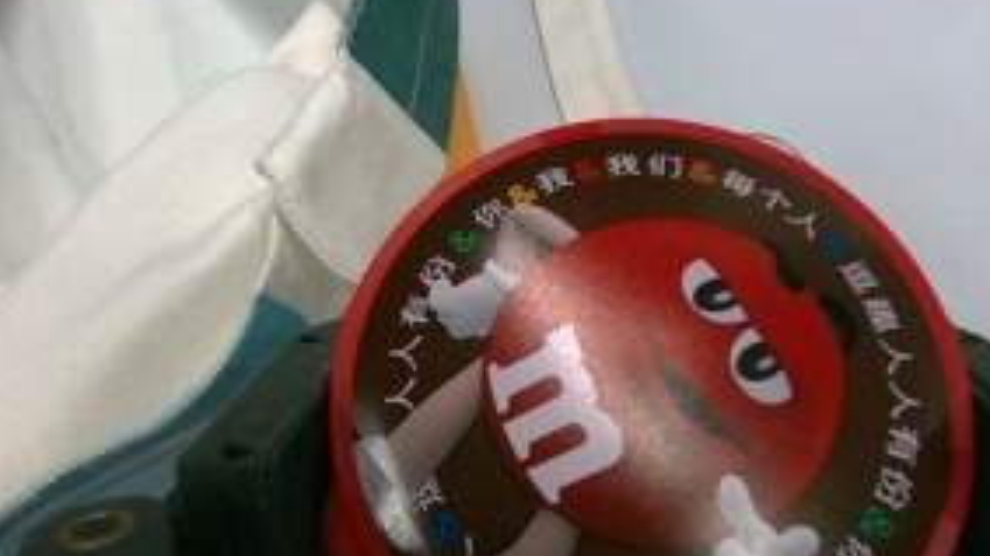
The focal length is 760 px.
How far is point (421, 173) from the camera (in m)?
0.17
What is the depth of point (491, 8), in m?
0.26
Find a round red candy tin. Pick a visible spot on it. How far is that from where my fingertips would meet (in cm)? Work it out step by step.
Where the fingertips would meet: pixel (624, 372), depth ≈ 11.2 cm
Round red candy tin: pixel (652, 428), depth ≈ 7.9 cm
Forward = object depth - fingertip depth = 7.9 - 11.2 = -3.3 cm
Right of the fingertips ≈ 0.0 cm
Down from the fingertips ≈ 0.3 cm
Distance = sqrt(forward^2 + right^2 + down^2) = sqrt((-3.3)^2 + 0.0^2 + 0.3^2) = 3.3 cm
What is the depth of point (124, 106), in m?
0.23
